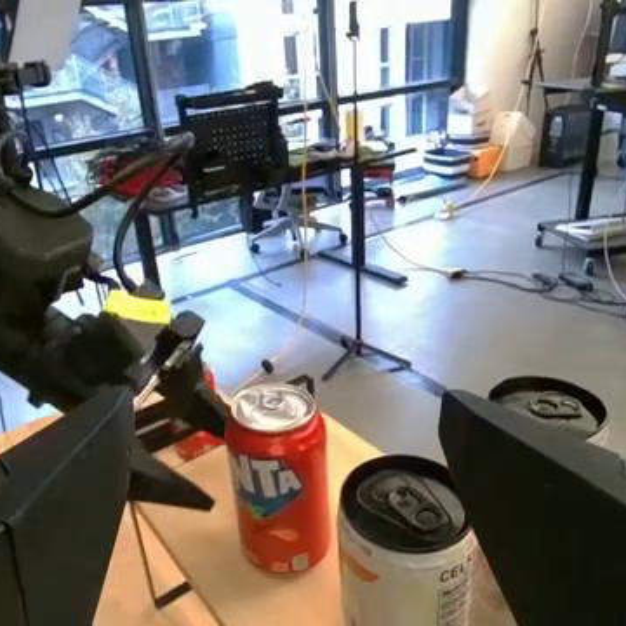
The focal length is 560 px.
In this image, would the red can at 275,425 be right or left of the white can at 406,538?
left

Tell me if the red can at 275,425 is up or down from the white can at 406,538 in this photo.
up

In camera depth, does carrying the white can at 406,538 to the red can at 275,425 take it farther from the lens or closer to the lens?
farther

